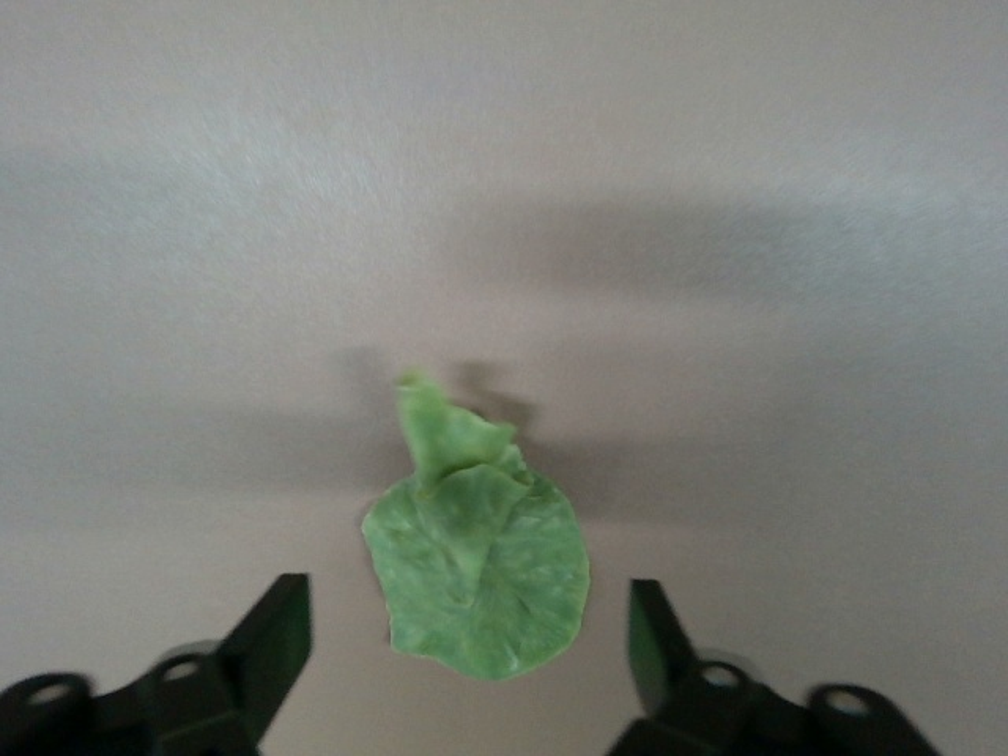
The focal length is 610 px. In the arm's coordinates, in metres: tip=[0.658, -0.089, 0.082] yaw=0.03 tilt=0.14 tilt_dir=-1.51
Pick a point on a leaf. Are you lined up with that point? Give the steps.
Leaf: at (473, 561)
Going straight down, the gripper lands at: (480, 506)
Error right in the picture ≈ -0.004 m
Error up in the picture ≈ -0.027 m
Picture right, in the arm's axes = (cos(yaw), sin(yaw)) = (cos(0.03), sin(0.03)) = (1.000, 0.030)
Picture up, in the arm's axes = (-sin(yaw), cos(yaw)) = (-0.030, 1.000)
Move = error right × picture right + error up × picture up = -0.004 × (1.000, 0.030) + (-0.027) × (-0.030, 1.000) = (-0.003, -0.027) m
New position = tip + move = (0.658, -0.089) + (-0.003, -0.027) = (0.655, -0.116) m
Length of the move = √((-0.003)² + (-0.027)²) = 0.027 m
Lined up (within 0.02 m)? 0.027 ≥ 0.02, so no
